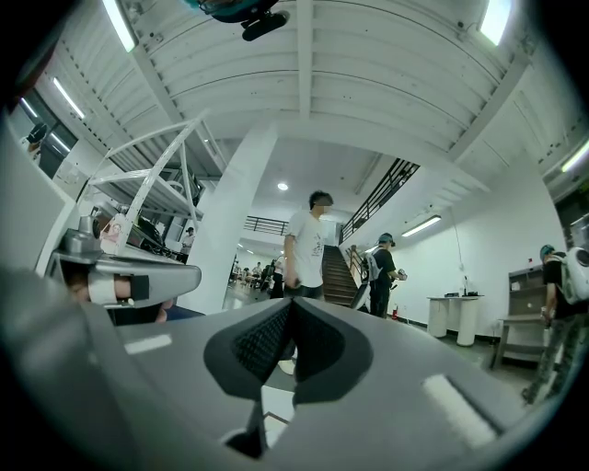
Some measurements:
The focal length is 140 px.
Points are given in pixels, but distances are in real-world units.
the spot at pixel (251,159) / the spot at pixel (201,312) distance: 1.2 m
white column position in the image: (226,231)
